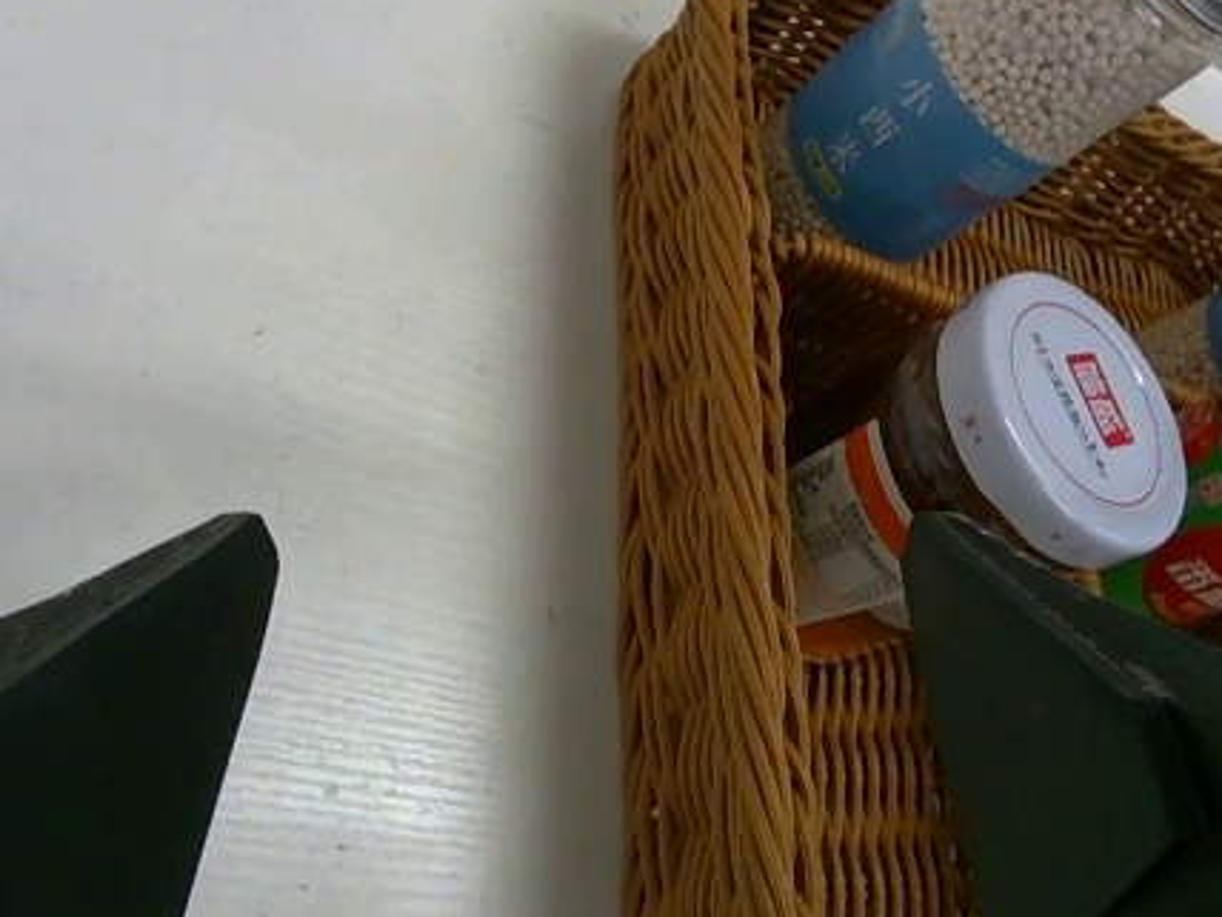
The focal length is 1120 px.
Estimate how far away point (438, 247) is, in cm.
28.8
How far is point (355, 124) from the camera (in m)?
0.29
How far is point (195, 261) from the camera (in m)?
0.25
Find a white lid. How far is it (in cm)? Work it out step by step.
Position in the image: (1060, 421)
Edges: (978, 298), (1147, 552)
Size in pixels = √((1147 - 978)² + (552 - 298)²) = 305 px
Actual size ≈ 5.9 cm
Depth = focal length · actual size / size in pixels = 1120 · 5.9 / 305 = 21.7 cm
